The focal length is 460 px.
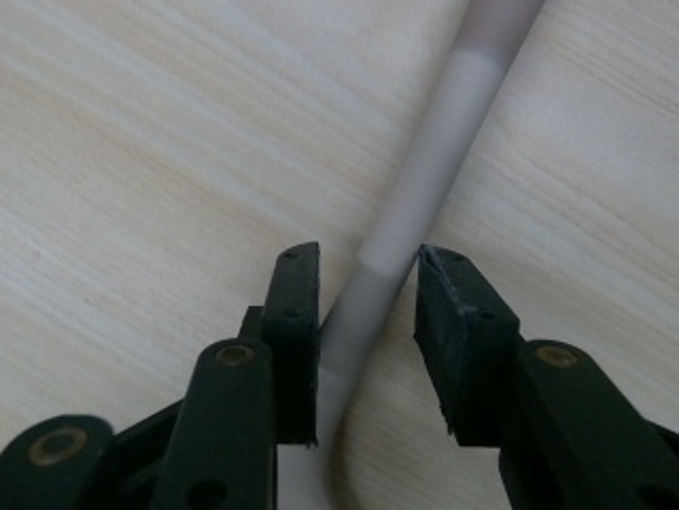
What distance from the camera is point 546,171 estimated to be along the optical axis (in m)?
0.122

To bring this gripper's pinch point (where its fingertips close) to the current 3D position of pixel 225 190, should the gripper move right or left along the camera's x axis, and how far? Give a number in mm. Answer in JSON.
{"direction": "left", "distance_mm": 37}

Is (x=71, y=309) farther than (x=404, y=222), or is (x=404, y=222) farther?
(x=71, y=309)

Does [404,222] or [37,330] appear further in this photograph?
[37,330]

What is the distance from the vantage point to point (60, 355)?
0.400ft

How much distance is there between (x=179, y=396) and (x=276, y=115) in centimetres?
7.9

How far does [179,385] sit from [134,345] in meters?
0.016

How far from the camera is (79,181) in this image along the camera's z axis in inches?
4.79

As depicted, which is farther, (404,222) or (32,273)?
(32,273)

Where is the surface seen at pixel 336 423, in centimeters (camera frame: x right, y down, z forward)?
(-0.1, 4.1, 11.1)

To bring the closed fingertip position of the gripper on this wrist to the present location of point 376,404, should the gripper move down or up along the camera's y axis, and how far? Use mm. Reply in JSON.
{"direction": "down", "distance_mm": 31}

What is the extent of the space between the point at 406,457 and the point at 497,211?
7.0cm

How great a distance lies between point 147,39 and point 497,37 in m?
0.089

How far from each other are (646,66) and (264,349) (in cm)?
12.3

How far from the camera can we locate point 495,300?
0.078 meters

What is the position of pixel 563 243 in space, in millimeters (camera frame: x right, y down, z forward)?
(59, -3, 122)

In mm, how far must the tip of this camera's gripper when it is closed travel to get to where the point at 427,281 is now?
22

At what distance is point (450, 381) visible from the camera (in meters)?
0.080

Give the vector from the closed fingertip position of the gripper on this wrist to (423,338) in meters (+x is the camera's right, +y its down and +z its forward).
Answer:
(0.011, 0.009, -0.016)

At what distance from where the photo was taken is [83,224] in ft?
0.399

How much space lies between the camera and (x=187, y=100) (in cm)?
12.2

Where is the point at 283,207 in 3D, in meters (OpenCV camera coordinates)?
(-0.015, -0.013, 0.122)

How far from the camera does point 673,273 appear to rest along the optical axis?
122 mm

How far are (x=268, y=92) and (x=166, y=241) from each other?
0.157ft

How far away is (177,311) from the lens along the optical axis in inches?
4.80
